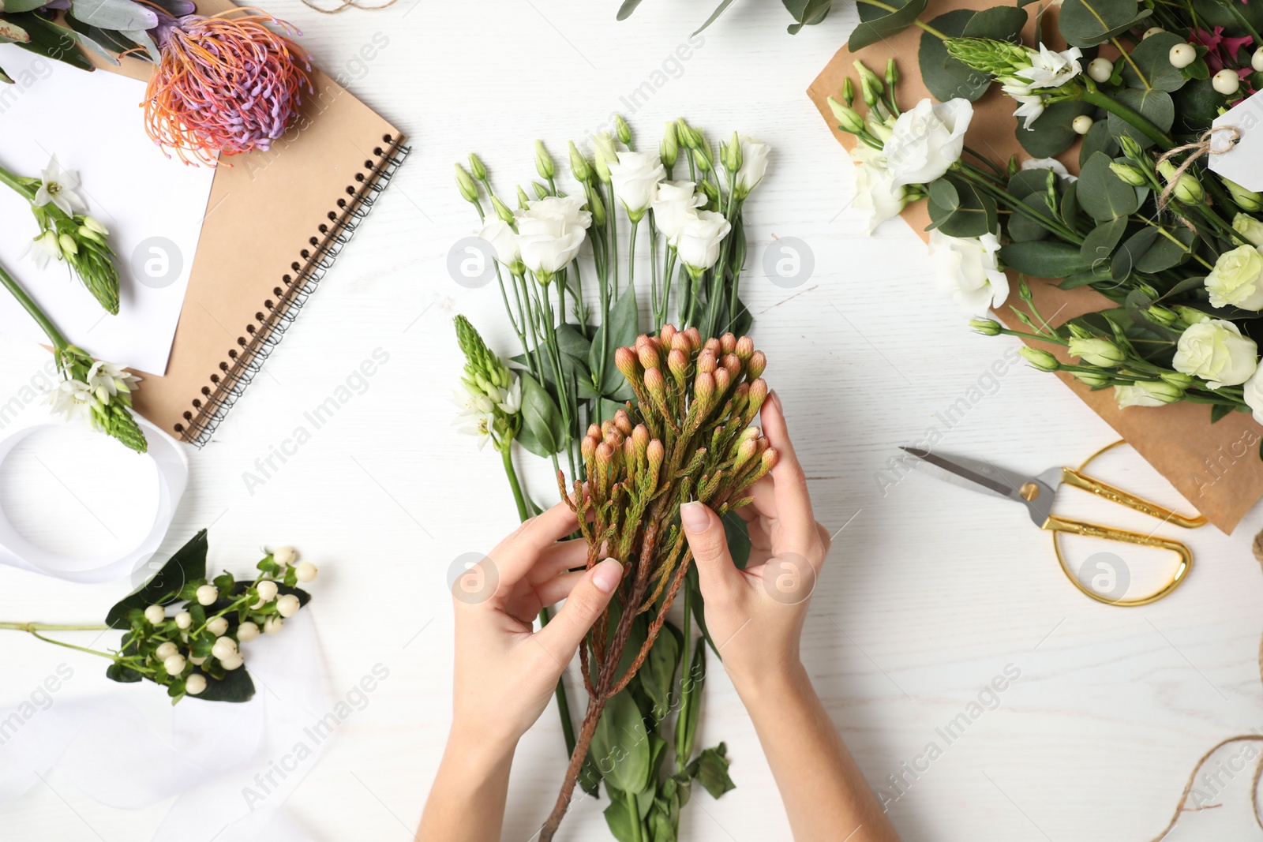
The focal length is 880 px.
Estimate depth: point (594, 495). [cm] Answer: Approx. 40.3 centimetres
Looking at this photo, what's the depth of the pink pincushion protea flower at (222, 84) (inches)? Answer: Approx. 18.1 inches
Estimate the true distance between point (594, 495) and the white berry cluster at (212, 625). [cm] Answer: Approx. 25.5 centimetres
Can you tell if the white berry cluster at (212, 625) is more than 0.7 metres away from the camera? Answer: Nope
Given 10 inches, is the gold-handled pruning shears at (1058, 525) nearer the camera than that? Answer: Nope
